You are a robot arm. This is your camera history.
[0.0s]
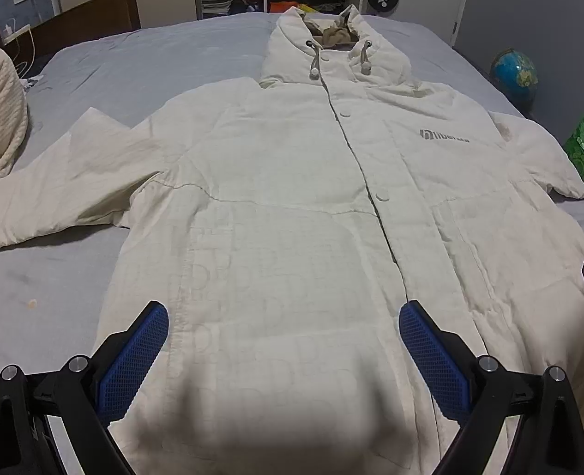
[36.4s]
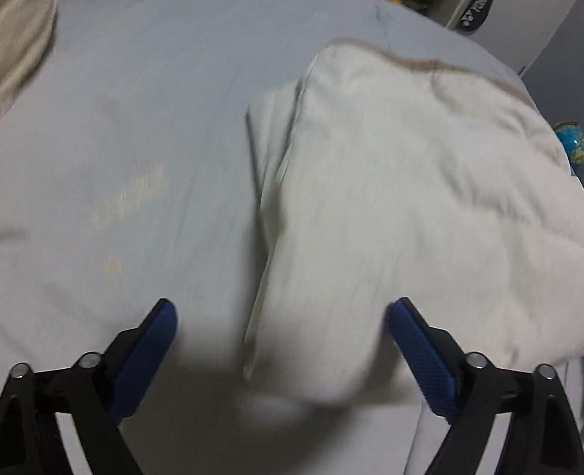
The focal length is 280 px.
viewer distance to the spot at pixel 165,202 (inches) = 7.9
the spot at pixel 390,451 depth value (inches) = 5.5
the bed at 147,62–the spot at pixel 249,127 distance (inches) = 7.1
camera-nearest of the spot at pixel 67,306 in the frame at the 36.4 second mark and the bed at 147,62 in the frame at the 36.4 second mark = spot at pixel 67,306 in the frame at the 36.4 second mark
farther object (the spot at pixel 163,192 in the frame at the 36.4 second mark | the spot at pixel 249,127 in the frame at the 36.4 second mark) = spot at pixel 249,127 in the frame at the 36.4 second mark
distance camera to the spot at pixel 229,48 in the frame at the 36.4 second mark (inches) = 12.1
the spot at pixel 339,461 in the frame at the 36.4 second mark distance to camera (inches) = 5.7
